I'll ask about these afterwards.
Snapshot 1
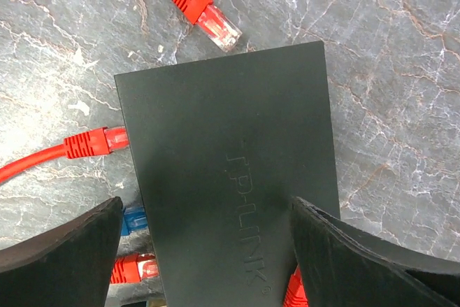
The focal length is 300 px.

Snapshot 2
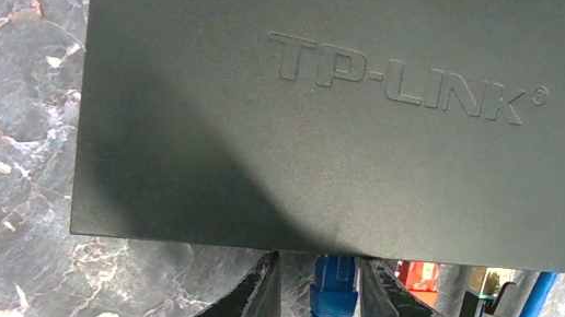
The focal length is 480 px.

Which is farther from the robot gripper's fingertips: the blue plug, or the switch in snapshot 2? The switch.
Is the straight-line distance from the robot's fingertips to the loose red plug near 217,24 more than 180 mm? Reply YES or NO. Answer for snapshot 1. NO.
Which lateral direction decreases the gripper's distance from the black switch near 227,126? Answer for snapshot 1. Right.
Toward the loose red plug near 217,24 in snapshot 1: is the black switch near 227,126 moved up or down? Up.
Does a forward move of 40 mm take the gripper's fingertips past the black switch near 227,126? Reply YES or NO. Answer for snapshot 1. YES.
